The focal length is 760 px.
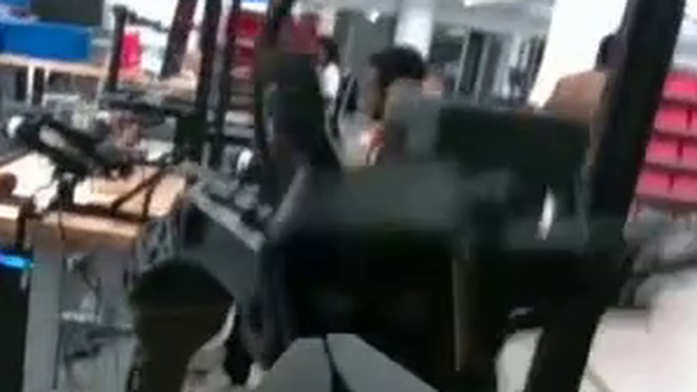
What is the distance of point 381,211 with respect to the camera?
183 mm

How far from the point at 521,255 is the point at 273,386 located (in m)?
0.116

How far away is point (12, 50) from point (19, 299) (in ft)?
7.922

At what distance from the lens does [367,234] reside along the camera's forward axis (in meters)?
0.181

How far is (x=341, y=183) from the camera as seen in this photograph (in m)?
0.198

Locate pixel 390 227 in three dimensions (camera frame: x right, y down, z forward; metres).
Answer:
(0.009, 0.008, 0.180)

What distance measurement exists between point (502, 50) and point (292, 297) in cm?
482.4

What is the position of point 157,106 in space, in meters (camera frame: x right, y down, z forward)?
(-0.767, -0.358, 2.974)

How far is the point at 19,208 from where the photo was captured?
2.008 meters

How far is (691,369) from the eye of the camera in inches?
153.02

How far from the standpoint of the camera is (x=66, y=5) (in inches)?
172.46

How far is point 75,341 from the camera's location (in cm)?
254.7

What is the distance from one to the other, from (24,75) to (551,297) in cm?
449.5

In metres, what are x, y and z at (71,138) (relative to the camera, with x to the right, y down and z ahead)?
(-0.813, -0.168, 2.145)

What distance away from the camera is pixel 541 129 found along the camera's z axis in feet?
0.760

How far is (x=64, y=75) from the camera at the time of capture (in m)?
4.215
